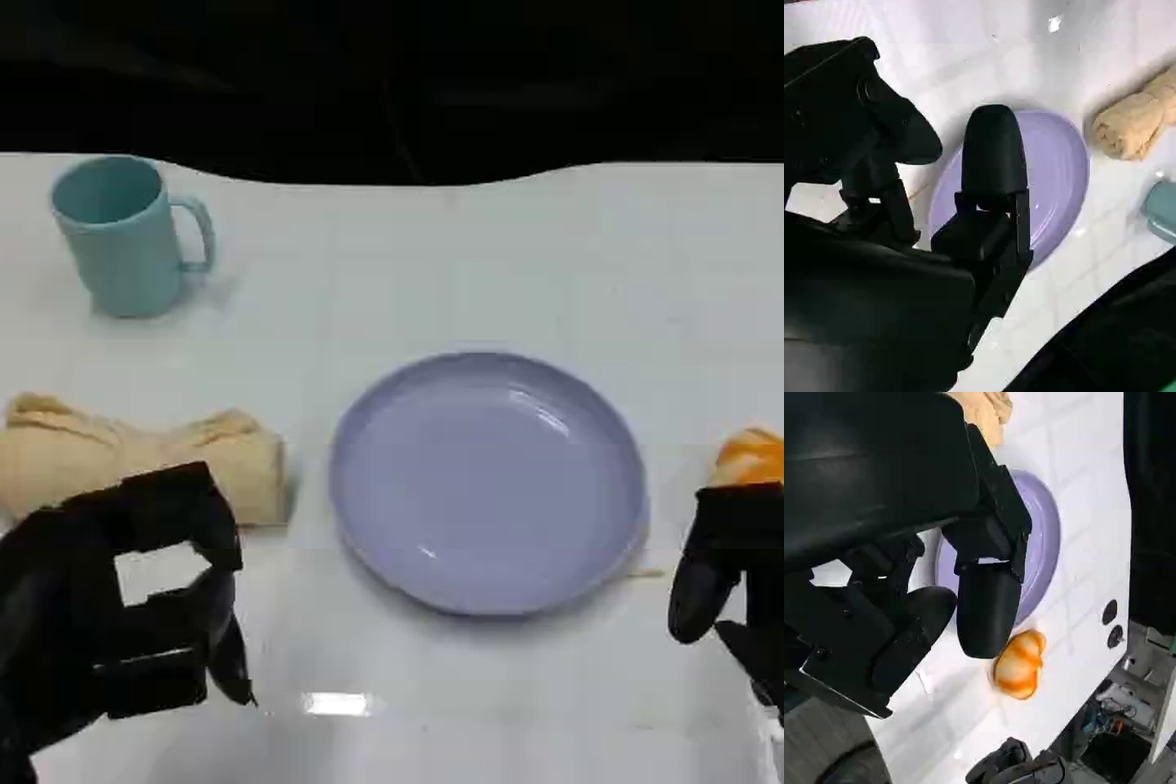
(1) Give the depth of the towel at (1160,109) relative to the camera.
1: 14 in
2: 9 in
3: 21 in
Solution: 1
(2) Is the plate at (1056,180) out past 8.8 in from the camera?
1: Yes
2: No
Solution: 1
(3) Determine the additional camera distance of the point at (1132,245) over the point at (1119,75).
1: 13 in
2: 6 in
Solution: 2
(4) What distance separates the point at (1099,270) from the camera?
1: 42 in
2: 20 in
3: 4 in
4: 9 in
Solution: 2
